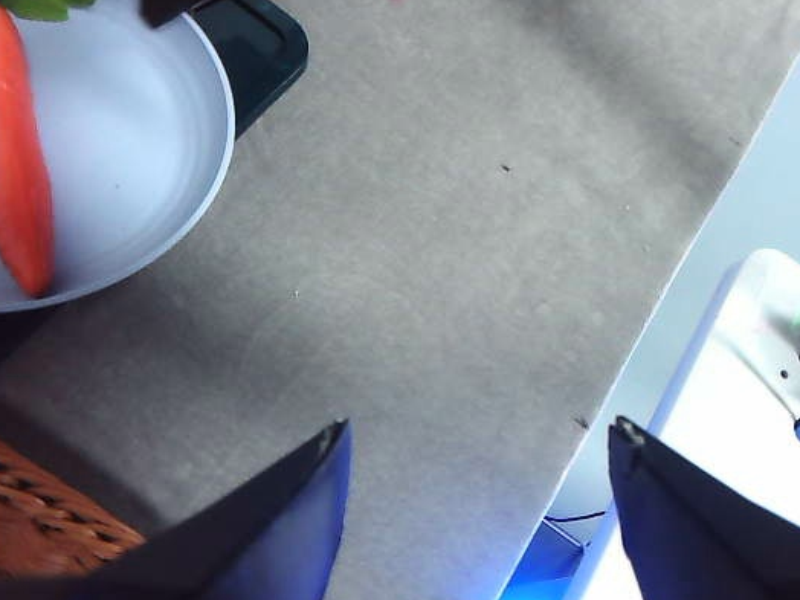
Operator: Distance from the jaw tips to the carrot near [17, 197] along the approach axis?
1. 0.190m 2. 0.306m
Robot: 1
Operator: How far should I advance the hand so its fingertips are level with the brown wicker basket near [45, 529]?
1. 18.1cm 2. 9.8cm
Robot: 2
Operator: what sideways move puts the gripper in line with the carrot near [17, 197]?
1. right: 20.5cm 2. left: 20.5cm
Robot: 2
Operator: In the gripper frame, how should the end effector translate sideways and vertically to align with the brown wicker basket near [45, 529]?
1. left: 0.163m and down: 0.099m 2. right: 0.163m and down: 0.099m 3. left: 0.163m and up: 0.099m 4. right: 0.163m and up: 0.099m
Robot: 1
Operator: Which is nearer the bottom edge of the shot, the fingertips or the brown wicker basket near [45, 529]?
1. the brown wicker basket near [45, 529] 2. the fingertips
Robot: 1
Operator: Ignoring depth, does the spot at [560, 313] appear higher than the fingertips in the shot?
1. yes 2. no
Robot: 1
